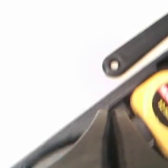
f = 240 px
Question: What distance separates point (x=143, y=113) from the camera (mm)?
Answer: 213

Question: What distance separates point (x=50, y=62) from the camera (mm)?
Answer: 247

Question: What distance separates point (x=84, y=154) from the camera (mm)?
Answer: 77

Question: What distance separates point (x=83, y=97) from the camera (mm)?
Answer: 237

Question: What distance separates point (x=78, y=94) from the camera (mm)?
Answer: 238

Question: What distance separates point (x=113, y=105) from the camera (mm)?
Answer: 224

